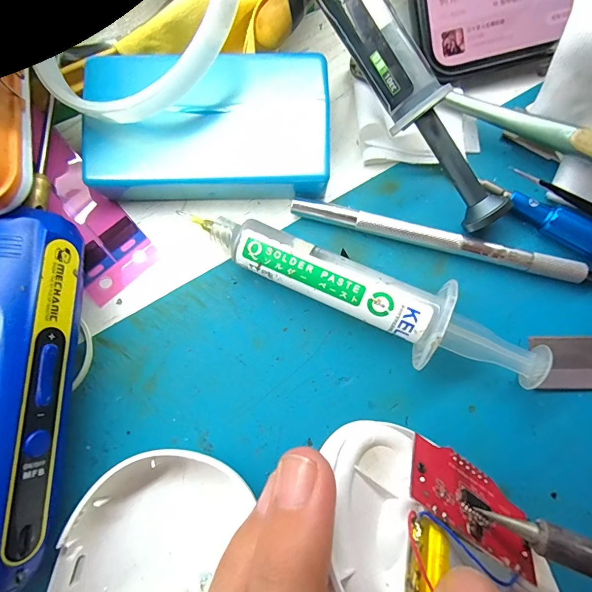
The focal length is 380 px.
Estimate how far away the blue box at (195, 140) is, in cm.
14.6
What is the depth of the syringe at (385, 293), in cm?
13.4
